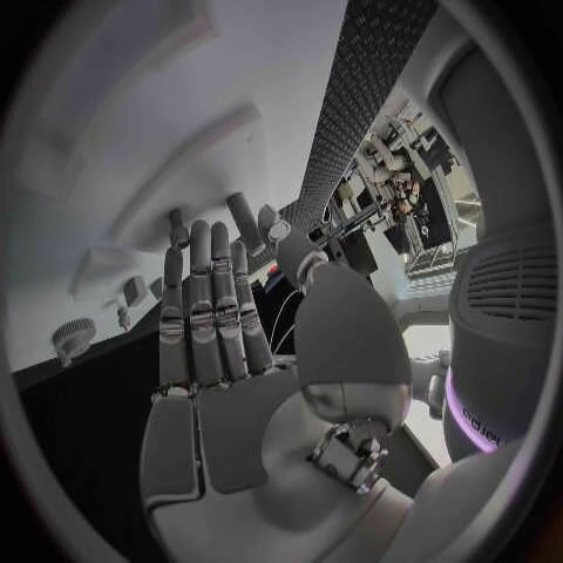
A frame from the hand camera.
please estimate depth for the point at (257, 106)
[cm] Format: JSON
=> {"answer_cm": 6.4}
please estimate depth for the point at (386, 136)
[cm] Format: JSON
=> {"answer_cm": 157.8}
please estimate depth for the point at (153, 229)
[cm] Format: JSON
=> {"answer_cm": 9.3}
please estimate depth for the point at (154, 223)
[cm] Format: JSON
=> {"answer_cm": 8.9}
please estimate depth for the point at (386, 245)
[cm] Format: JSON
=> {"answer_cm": 305.9}
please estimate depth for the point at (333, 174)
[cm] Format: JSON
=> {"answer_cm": 22.4}
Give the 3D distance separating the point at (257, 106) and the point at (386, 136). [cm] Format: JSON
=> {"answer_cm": 269.0}
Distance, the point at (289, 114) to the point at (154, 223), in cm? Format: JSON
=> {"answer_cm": 10.8}
